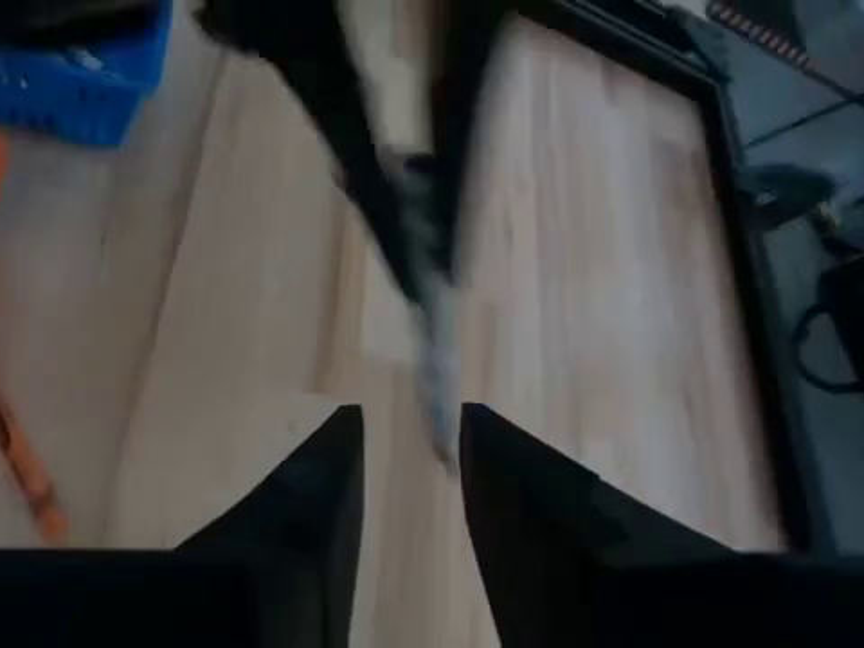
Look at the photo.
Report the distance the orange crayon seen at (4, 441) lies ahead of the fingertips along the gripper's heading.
~0.082 meters
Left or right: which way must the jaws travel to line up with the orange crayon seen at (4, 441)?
Left
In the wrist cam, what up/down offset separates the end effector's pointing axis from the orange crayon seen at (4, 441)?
Down by 0.055 meters
